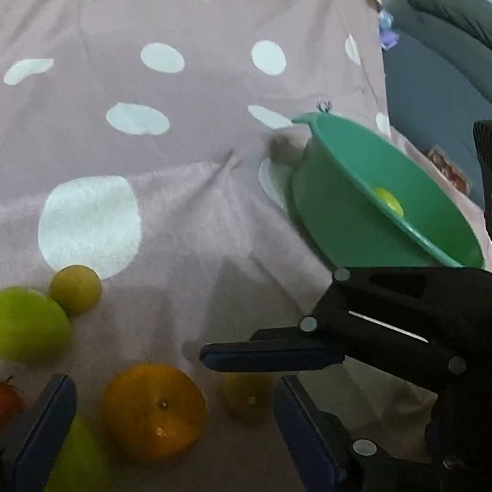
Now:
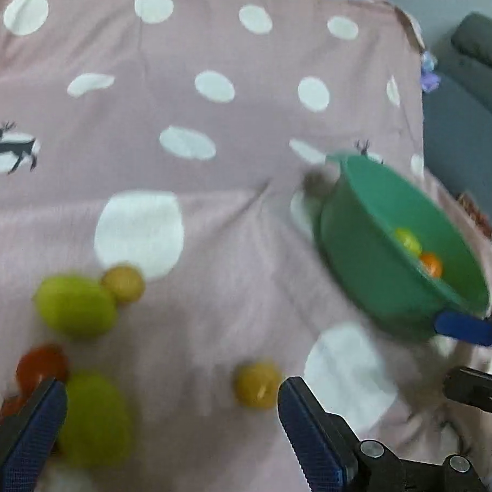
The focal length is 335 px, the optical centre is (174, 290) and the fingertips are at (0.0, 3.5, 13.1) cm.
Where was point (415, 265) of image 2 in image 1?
[401, 226]
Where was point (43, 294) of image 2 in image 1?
out of view
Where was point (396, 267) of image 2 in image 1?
[381, 230]
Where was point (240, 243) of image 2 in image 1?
[207, 223]
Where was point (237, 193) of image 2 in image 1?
[198, 167]
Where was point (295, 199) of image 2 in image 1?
[263, 167]
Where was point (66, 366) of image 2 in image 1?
[21, 398]
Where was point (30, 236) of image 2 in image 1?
out of view
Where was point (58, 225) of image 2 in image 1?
out of view
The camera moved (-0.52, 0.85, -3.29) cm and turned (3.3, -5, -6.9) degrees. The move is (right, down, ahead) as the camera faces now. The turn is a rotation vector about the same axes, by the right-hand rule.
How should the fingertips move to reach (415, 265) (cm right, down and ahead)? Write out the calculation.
Same point in image 1: (401, 226)
Lens distortion: too large to triangulate
Estimated depth ≈ 19.1 cm
Right of the camera ≈ 17.0 cm
Down from the camera ≈ -1.8 cm
Offset = (right, down, depth) − fingertips = (17.0, -1.8, 19.1) − (0.0, 3.5, 13.1) = (17.0, -5.3, 6.0) cm
Would the fingertips close on that exact spot? no
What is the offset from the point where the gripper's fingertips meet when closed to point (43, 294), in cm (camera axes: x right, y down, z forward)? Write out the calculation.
Same point in image 1: out of view, so can't triangulate
Estimated depth ≈ 17.2 cm
Right of the camera ≈ -7.1 cm
Down from the camera ≈ 0.2 cm
Offset = (right, down, depth) − fingertips = (-7.1, 0.2, 17.2) − (0.0, 3.5, 13.1) = (-7.1, -3.3, 4.1) cm
Would the fingertips close on that exact spot? no
